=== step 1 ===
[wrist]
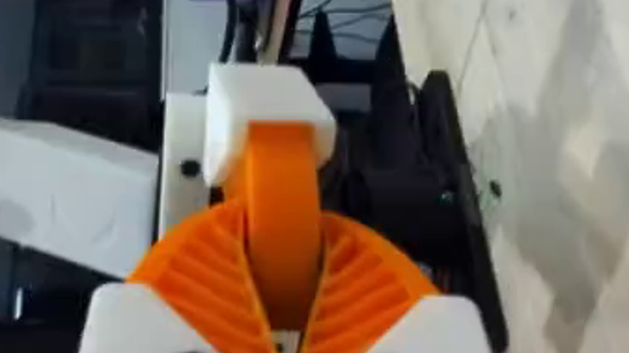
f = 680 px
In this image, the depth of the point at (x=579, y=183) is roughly 33.5 centimetres.
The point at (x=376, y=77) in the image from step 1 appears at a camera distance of 200.9 centimetres.
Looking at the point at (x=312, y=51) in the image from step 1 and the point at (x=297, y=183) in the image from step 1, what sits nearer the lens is the point at (x=297, y=183) in the image from step 1.
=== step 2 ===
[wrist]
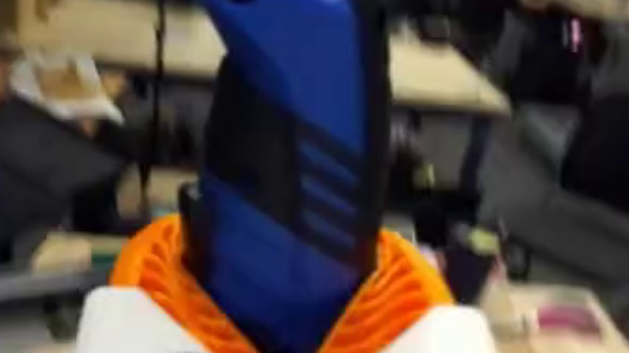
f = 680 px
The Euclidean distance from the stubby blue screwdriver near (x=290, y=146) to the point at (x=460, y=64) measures 273.9 centimetres.
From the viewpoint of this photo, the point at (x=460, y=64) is 279.1 centimetres away.
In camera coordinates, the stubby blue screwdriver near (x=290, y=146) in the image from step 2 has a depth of 15.2 centimetres.
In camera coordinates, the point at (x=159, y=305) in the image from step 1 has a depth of 15.2 centimetres.
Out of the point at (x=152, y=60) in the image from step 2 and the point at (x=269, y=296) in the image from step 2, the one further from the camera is the point at (x=152, y=60) in the image from step 2.
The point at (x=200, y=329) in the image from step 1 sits 15.4 centimetres from the camera.
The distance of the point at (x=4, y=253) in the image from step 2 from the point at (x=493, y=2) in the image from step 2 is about 535.9 centimetres.
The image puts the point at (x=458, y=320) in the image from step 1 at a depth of 15.8 centimetres.
